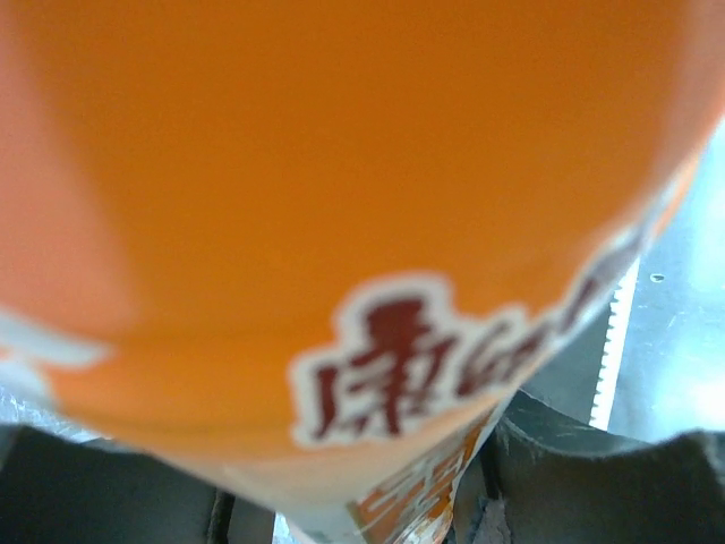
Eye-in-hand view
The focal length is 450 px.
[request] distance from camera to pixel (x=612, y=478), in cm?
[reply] roughly 4.3 cm
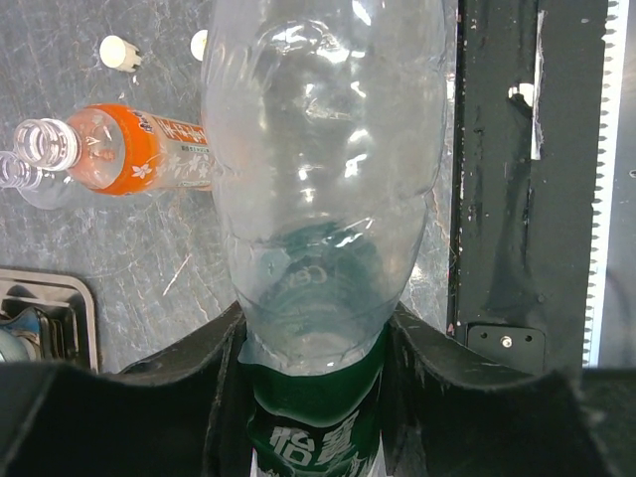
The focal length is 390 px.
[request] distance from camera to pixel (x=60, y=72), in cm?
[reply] roughly 46.7 cm
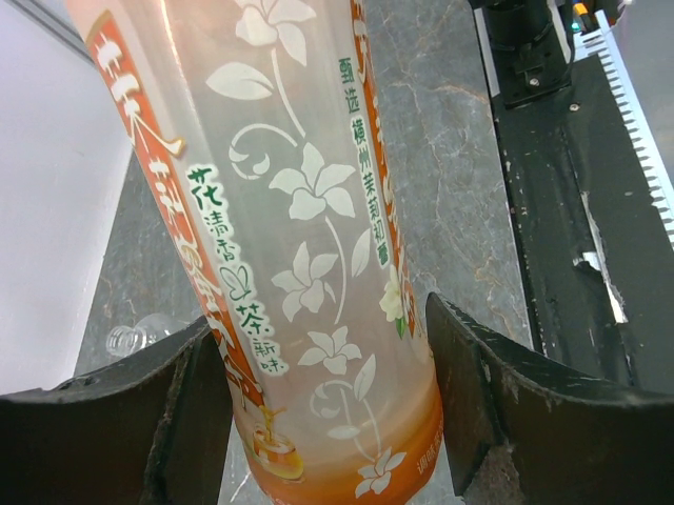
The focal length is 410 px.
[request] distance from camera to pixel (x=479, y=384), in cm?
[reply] roughly 9.4 cm
